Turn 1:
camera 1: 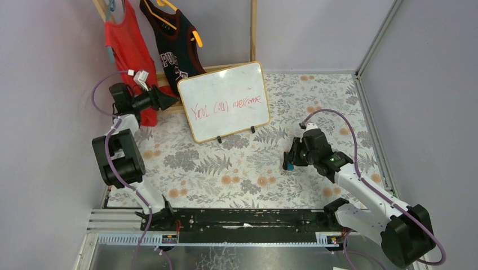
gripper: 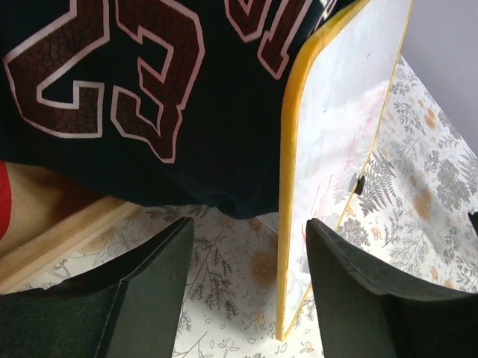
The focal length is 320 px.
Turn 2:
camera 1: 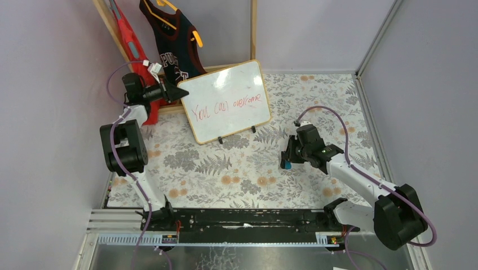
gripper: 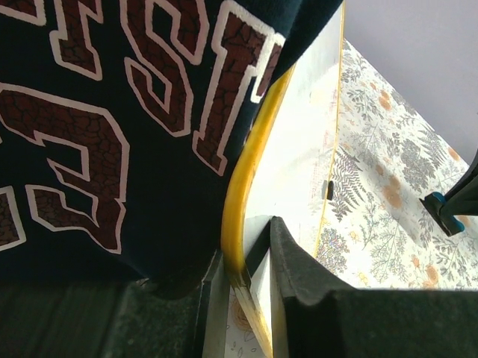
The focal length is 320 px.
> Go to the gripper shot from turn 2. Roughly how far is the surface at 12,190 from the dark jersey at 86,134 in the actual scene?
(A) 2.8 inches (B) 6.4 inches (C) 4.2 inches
A
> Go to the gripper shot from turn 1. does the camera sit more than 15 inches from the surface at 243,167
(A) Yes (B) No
B
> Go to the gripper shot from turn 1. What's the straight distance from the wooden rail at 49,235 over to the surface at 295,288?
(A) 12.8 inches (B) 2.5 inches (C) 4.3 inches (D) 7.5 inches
D
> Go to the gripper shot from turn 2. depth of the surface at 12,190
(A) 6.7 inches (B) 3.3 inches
A
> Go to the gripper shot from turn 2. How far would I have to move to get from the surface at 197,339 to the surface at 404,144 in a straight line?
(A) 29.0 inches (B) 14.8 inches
A
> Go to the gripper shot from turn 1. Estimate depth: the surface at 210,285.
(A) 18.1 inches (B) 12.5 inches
B
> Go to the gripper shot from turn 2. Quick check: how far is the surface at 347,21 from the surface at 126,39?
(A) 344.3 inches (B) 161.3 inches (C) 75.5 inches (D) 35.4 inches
D
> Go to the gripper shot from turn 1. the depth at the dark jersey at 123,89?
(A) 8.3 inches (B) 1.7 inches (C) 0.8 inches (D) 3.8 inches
A
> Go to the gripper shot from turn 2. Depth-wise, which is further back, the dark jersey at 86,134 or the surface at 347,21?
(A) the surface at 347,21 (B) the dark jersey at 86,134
A
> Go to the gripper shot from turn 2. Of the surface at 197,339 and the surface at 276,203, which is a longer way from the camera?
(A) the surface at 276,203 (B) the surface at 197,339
A
